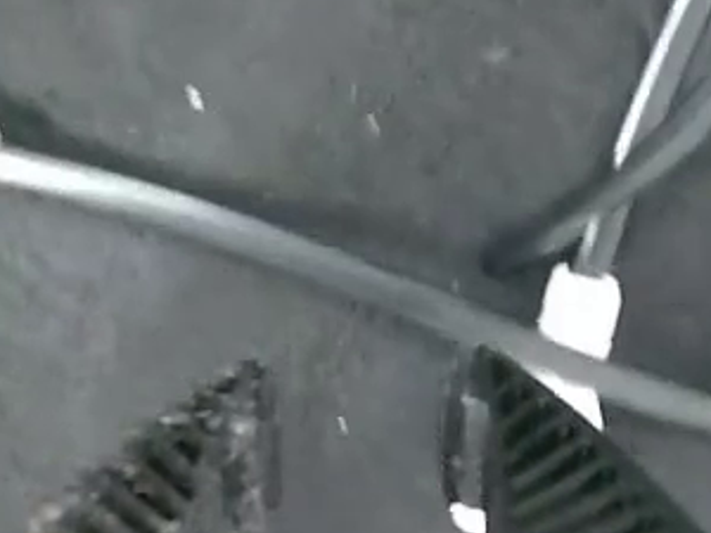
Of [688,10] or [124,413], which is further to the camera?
[124,413]

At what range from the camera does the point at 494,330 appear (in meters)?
0.156

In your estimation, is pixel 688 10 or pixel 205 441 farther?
pixel 688 10

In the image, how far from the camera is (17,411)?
0.160 meters

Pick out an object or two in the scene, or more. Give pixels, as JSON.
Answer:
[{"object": "cable", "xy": [321, 268]}]

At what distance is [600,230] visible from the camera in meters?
0.150

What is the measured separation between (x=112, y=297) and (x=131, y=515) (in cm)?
5.4

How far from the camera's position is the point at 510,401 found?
0.121 meters

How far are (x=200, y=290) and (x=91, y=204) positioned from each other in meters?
0.019

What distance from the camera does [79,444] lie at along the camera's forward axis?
163 millimetres

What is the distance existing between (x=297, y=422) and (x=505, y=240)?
4.2 centimetres

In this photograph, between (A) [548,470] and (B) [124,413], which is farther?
(B) [124,413]

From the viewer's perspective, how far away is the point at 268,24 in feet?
0.453

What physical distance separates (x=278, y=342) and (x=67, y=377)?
32mm

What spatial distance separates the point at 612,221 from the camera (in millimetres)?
150

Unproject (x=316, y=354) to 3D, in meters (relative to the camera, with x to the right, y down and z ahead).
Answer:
(-0.006, 0.013, 0.157)

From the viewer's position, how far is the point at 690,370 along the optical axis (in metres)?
0.159

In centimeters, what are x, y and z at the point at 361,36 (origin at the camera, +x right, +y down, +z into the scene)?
(0.1, -3.0, 13.9)
